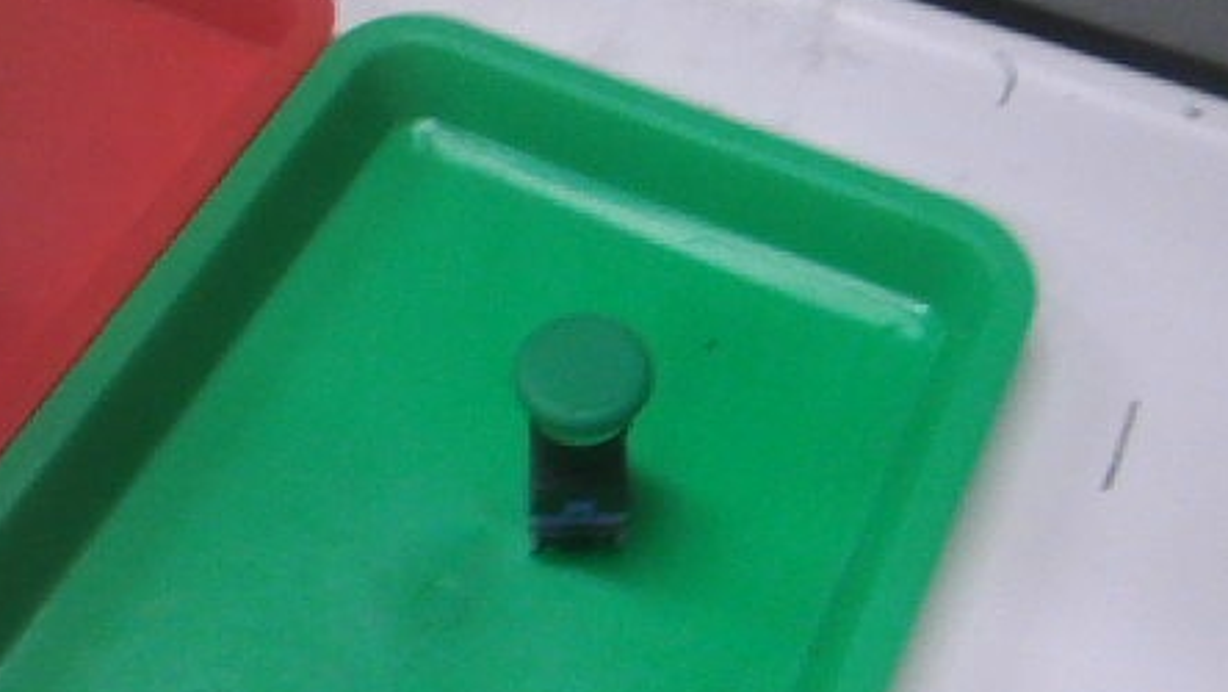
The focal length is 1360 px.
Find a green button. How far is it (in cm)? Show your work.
Pixel: (584, 375)
Edge pixels: (518, 380), (651, 380)
Size in pixels = 651 − 518 = 133 px
Real size ≈ 3.5 cm
Depth = focal length × real size ÷ size in pixels = 1360 × 3.5 ÷ 133 = 35.8 cm
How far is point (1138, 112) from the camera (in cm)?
52.2
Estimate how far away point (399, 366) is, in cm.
45.3
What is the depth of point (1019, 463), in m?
0.444
